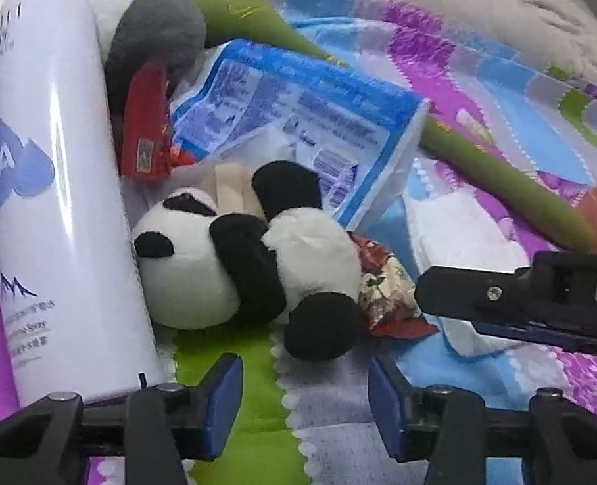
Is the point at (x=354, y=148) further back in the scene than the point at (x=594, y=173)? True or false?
false
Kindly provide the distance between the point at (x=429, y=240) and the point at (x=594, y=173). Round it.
31 cm
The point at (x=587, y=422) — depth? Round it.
8 cm
